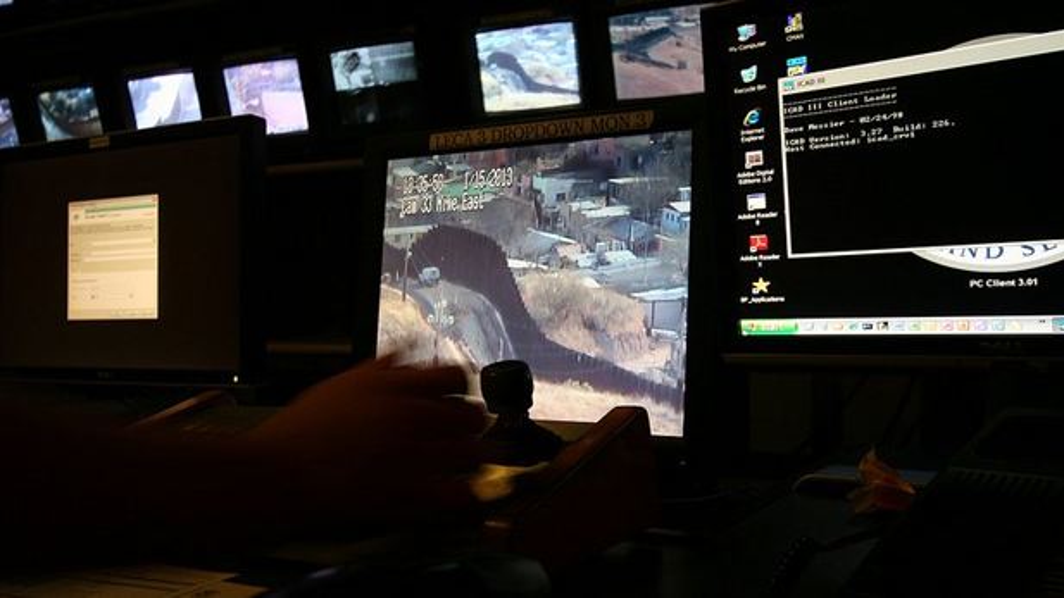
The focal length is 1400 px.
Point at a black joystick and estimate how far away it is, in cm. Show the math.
Position in the image: (514, 416)
Edges: (497, 362), (530, 464)
Size in the image = sqrt((530 - 497)**2 + (464 - 362)**2) = 107 px
Real size ~ 9.2 cm
Depth = focal length * real size / size in the image = 1400 * 9.2 / 107 = 120.4 cm
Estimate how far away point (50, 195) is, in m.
1.852
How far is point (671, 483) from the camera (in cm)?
131.6
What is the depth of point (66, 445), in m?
0.969
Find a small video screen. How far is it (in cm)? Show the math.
Position in the image: (528, 68)
Edges: (480, 73), (578, 62)
Size in the image = sqrt((578 - 480)**2 + (73 - 62)**2) = 99 px
Real size ~ 20.5 cm
Depth = focal length * real size / size in the image = 1400 * 20.5 / 99 = 289.9 cm
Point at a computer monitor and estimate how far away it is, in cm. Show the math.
Position in the image: (540, 255)
Edges: (364, 200), (688, 300)
Size in the image = sqrt((688 - 364)**2 + (300 - 200)**2) = 339 px
Real size ~ 34.3 cm
Depth = focal length * real size / size in the image = 1400 * 34.3 / 339 = 141.7 cm
